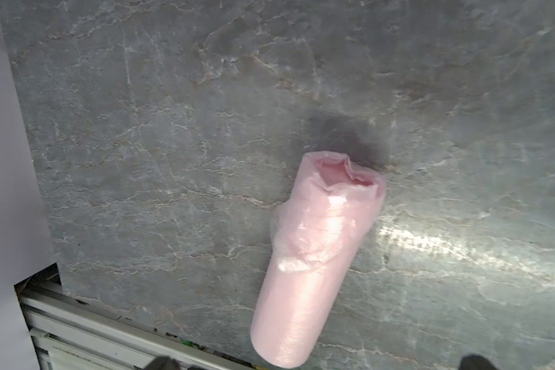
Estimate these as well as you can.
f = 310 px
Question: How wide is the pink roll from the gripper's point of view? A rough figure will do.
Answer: 2 inches

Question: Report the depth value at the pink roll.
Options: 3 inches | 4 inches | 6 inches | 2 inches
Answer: 6 inches

